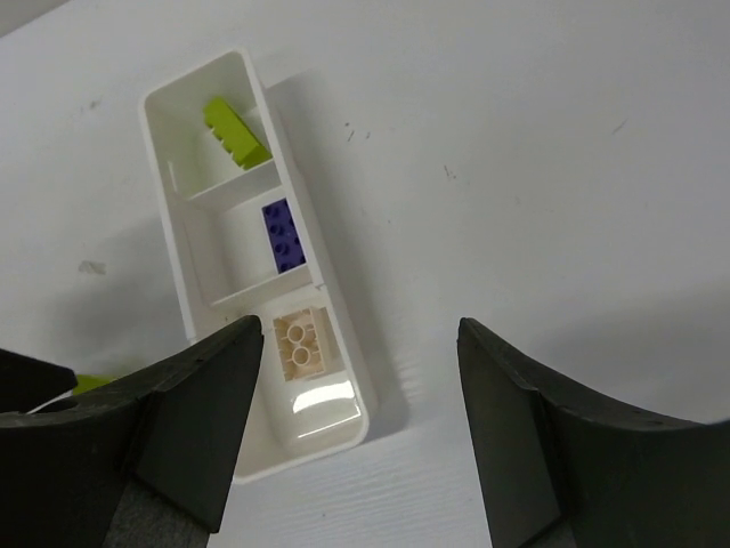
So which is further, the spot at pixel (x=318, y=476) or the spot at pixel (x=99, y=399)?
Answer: spot at pixel (x=318, y=476)
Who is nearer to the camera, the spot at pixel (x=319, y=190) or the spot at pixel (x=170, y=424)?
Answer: spot at pixel (x=170, y=424)
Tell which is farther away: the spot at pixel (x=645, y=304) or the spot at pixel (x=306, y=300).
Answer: spot at pixel (x=306, y=300)
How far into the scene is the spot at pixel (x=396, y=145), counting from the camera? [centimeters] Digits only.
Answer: 34.9
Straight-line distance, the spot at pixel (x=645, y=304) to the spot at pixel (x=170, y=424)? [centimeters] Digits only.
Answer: 28.9
